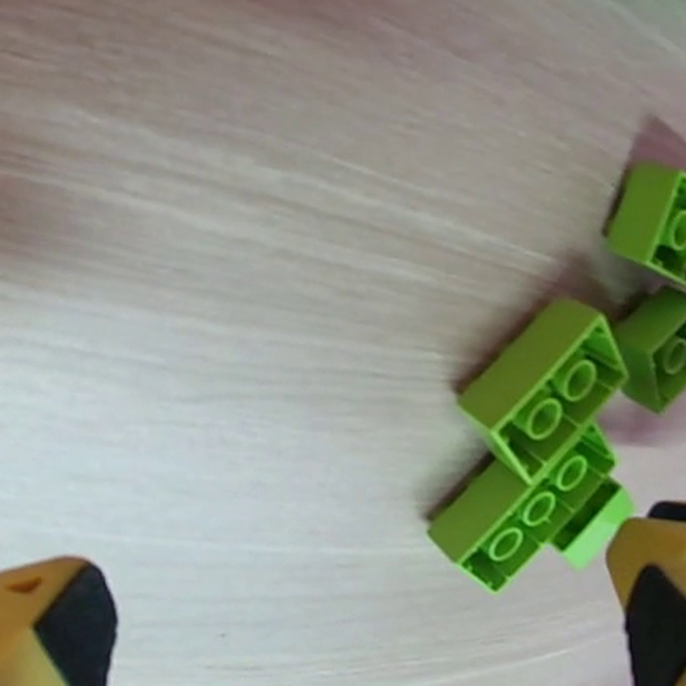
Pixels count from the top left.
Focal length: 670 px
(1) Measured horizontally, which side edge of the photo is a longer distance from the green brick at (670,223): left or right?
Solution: left
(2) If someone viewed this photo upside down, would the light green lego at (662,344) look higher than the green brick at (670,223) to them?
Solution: yes
